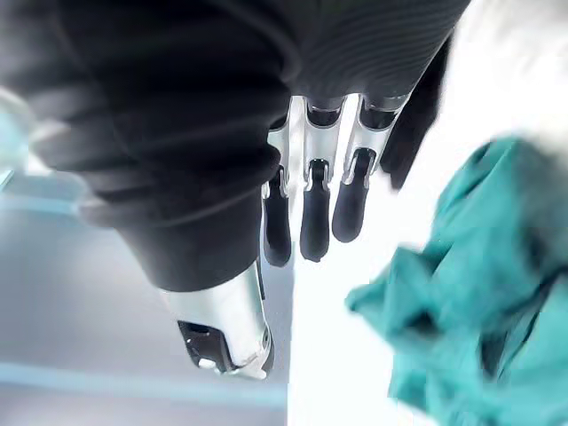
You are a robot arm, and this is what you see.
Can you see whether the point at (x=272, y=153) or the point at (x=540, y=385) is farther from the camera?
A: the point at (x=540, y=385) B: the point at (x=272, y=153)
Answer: A
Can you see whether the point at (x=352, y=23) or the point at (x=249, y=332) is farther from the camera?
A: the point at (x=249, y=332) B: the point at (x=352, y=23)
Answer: A
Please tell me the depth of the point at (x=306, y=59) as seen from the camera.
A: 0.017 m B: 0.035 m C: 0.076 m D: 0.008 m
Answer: C
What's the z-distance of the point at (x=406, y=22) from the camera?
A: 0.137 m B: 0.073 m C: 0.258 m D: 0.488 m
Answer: B
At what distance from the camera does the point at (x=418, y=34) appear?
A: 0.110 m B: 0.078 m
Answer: B
